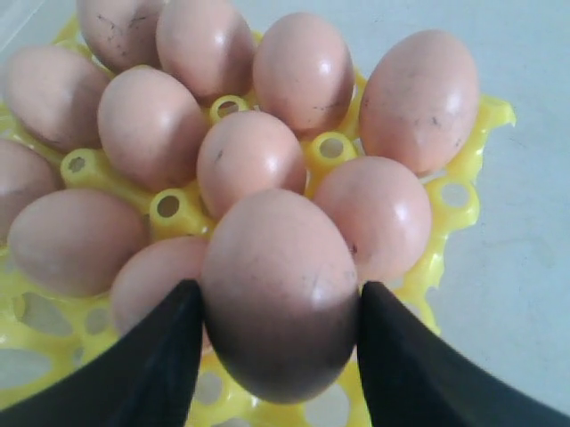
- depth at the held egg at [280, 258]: 10.0 centimeters
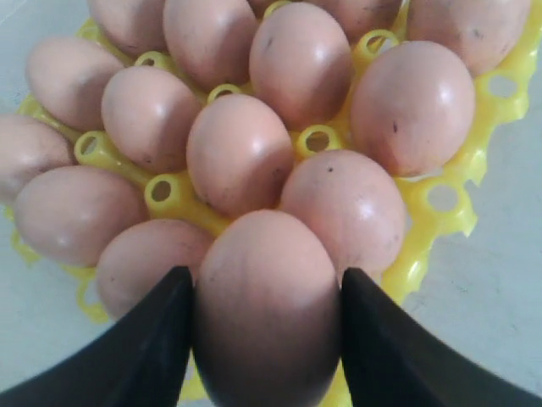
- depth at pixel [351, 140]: 16.8 centimeters
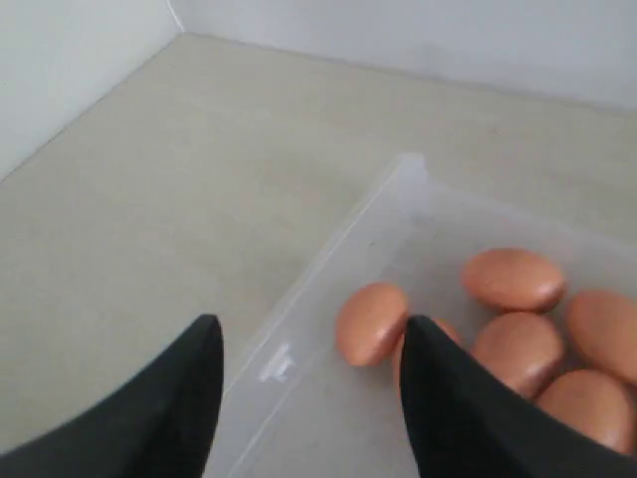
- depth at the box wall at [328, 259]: 33.7 centimeters
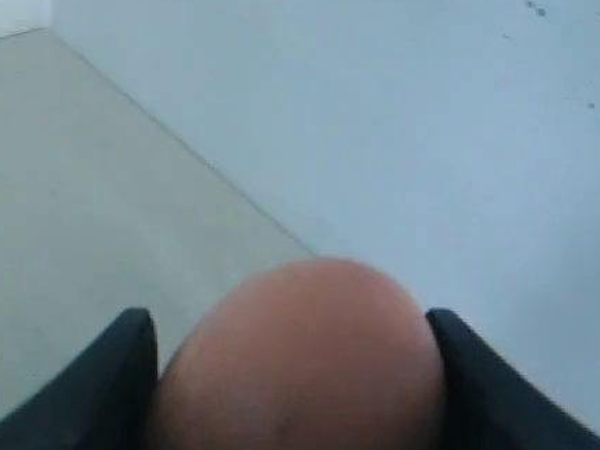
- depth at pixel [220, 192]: 72.0 centimeters
